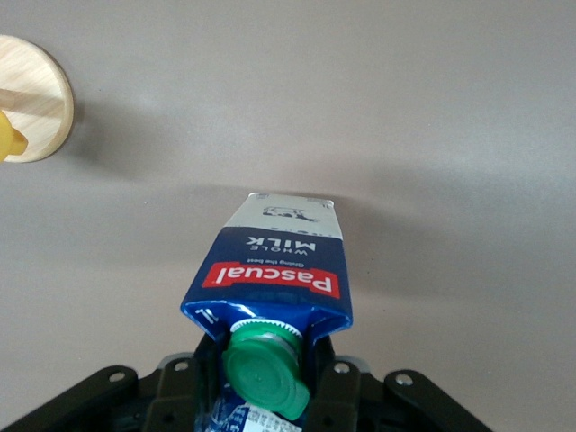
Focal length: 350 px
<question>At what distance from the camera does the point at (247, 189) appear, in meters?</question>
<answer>0.393 meters</answer>
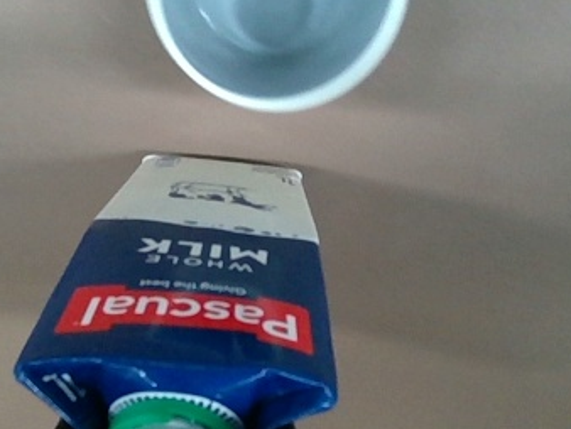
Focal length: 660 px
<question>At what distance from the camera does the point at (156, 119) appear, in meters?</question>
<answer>0.313 meters</answer>
